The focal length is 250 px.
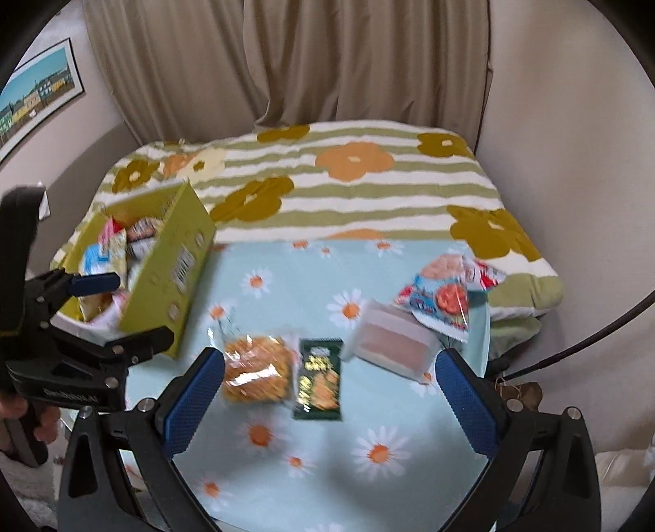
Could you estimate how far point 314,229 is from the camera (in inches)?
25.61

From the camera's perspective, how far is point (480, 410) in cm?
6.8

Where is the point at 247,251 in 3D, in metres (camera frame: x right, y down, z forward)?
(-0.136, -0.049, 0.405)

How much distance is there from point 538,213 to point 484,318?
73.8cm

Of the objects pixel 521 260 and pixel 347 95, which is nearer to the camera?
pixel 521 260

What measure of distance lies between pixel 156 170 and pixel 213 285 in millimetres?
1141

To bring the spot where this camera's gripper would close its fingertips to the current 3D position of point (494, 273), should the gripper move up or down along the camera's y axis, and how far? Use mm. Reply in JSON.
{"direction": "up", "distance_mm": 44}

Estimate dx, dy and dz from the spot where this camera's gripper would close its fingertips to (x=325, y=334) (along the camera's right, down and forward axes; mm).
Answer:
(-6, 30, 175)

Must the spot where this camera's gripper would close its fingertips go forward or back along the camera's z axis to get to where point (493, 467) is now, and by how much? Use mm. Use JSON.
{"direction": "back", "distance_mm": 87}

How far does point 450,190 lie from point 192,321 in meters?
0.757

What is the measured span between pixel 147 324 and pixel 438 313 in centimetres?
32.9

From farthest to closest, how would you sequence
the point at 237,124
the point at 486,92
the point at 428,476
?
the point at 237,124 → the point at 486,92 → the point at 428,476

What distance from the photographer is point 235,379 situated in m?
0.256

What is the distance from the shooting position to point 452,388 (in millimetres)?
93

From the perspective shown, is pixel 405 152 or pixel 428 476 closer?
pixel 428 476

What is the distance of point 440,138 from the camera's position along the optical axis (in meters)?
0.893

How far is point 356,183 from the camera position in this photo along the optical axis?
29.98 inches

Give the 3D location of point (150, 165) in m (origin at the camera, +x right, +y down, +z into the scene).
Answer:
(-0.980, -0.631, 1.021)

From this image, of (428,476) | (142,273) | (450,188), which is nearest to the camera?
(428,476)

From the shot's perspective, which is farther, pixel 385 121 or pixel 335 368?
pixel 385 121

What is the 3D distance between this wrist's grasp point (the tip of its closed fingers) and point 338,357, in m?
0.157

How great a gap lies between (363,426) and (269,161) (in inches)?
38.35

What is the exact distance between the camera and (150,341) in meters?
0.127

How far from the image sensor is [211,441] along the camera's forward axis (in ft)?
0.767

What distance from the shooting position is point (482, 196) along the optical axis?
64.7 centimetres

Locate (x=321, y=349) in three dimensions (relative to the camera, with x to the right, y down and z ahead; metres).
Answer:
(-0.009, 0.080, 0.285)

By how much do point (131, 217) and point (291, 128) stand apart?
932mm
